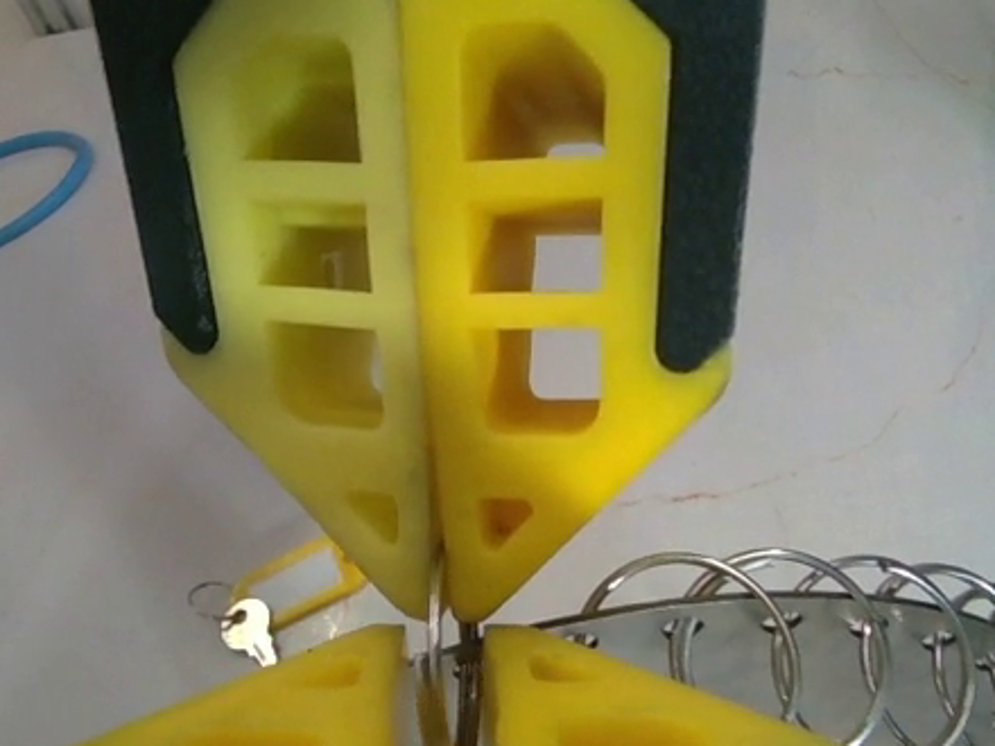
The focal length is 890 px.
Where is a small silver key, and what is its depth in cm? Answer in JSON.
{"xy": [247, 629], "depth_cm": 27.6}
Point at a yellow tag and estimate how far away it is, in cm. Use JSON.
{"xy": [299, 579], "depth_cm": 28.6}
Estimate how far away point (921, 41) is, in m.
0.400
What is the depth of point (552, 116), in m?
0.080
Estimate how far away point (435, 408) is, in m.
0.077
